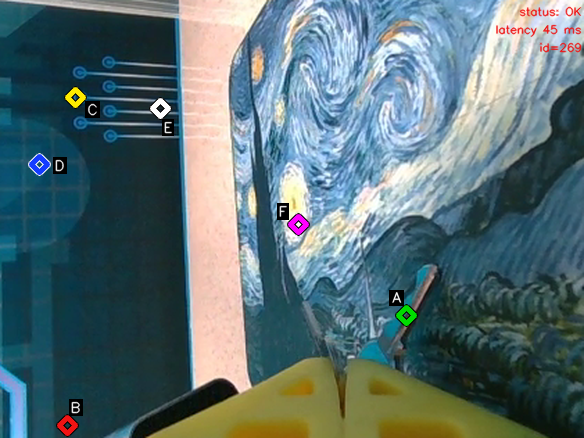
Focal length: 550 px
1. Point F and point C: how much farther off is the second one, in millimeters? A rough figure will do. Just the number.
628
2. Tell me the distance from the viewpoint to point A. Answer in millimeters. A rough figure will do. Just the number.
108
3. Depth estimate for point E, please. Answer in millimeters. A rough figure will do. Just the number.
825
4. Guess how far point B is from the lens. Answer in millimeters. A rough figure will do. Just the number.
747
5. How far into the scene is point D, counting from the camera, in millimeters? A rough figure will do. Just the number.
762
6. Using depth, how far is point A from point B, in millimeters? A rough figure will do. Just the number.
754
